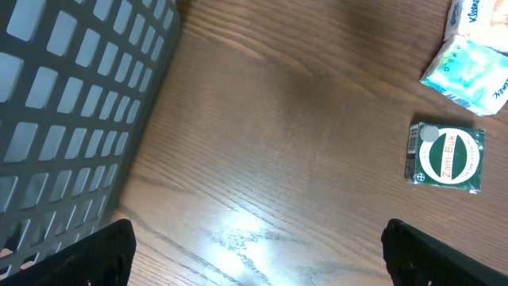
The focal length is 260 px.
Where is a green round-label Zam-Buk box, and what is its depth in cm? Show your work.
Position in the image: (445, 147)
Endpoints: (442, 187), (449, 126)
Size in pixels = √((449 − 442)² + (187 − 126)²) = 61 px
Physical size ≈ 6.1 cm
Depth = focal length × physical size ÷ size in pixels = 260 × 6.1 ÷ 61 = 26.0 cm
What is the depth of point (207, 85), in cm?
31.7
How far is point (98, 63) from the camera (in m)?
0.194
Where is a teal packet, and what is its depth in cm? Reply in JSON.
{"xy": [466, 74], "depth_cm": 25.5}
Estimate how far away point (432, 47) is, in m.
0.286
